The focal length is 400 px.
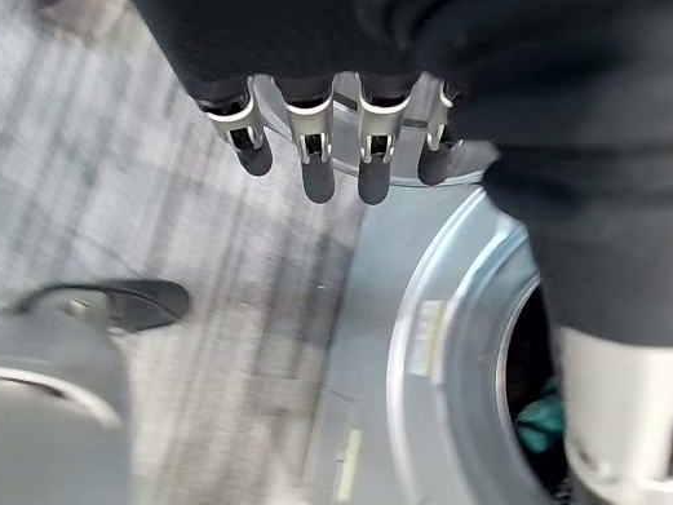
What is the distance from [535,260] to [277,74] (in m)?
0.06

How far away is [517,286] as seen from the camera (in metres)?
0.43

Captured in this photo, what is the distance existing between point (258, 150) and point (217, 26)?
3.16 inches

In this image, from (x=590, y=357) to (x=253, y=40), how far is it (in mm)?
83

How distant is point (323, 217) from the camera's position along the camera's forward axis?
675 millimetres

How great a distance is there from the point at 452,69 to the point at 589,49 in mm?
20

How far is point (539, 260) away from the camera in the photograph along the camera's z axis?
0.07 meters

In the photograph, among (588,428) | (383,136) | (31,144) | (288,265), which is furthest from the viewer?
(288,265)

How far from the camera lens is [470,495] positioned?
0.36 metres

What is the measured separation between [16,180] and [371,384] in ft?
1.66

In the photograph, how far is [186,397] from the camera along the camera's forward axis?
1.864ft

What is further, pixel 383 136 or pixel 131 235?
pixel 131 235

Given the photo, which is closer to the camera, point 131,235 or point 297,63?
point 297,63

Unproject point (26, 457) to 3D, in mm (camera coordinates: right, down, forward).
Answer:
(-154, 102, 198)

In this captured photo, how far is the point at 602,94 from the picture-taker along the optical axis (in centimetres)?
4.7

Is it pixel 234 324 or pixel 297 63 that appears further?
pixel 234 324

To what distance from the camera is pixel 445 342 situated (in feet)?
1.49

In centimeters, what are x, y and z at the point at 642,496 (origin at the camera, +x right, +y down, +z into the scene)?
(5.9, 4.7, 7.5)

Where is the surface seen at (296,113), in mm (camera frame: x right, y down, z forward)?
(-13, -46, 135)

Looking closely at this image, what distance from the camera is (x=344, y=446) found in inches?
20.62

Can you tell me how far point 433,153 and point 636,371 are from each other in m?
0.10

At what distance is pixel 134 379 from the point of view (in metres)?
0.54

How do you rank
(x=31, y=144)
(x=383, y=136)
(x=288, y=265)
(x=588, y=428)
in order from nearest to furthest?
(x=588, y=428) < (x=383, y=136) < (x=31, y=144) < (x=288, y=265)
